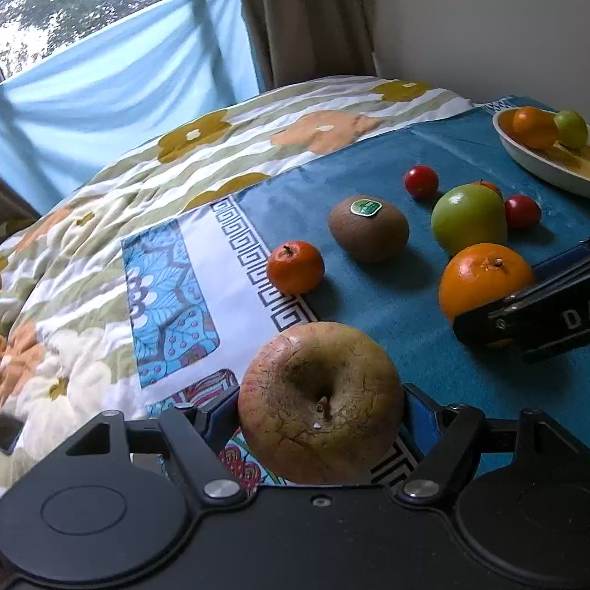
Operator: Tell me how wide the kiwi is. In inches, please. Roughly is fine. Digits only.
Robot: 2
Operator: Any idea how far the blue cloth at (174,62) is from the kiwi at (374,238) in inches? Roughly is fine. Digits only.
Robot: 58
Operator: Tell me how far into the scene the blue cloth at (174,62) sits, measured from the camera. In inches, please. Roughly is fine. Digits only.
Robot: 41
